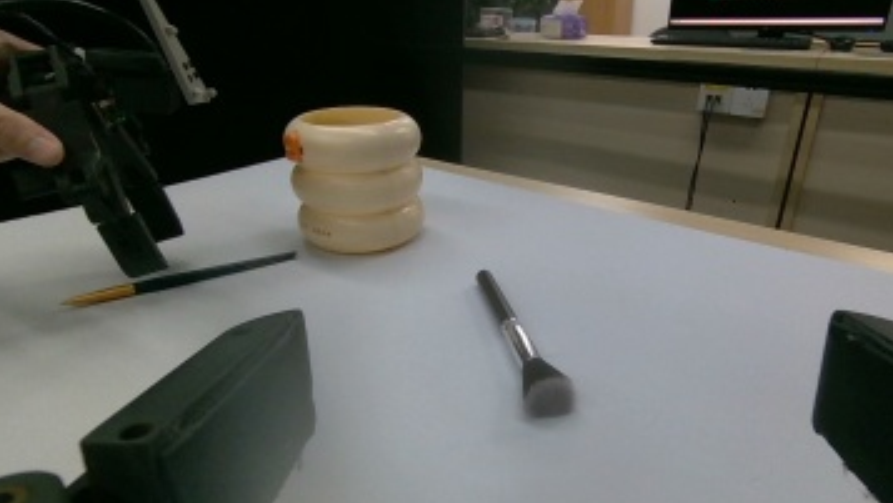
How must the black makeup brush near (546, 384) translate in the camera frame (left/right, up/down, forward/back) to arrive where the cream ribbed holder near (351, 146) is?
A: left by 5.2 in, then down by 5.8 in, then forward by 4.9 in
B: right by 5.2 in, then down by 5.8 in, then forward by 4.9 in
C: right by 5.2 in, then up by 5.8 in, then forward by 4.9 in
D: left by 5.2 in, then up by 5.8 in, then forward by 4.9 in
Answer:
D
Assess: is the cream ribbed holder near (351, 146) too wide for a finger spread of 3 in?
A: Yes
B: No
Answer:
A
